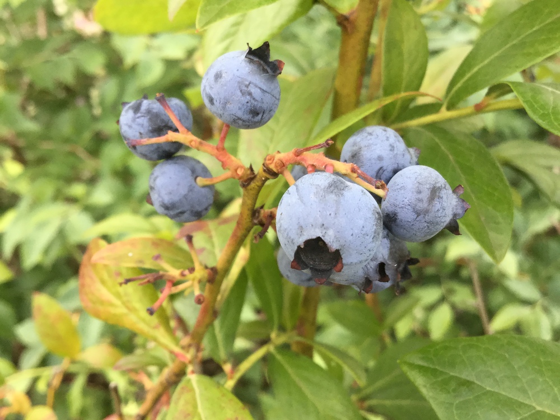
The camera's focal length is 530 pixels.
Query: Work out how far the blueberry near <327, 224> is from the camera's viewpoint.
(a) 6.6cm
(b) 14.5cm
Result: a
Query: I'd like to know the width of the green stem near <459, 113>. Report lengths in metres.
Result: 0.002m
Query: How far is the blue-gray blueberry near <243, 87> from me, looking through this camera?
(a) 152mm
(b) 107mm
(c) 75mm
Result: c
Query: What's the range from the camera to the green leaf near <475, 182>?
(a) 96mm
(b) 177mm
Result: a
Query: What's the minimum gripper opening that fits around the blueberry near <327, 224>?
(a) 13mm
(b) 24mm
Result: a
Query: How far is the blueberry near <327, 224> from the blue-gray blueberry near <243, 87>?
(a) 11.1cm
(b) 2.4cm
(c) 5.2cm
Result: b
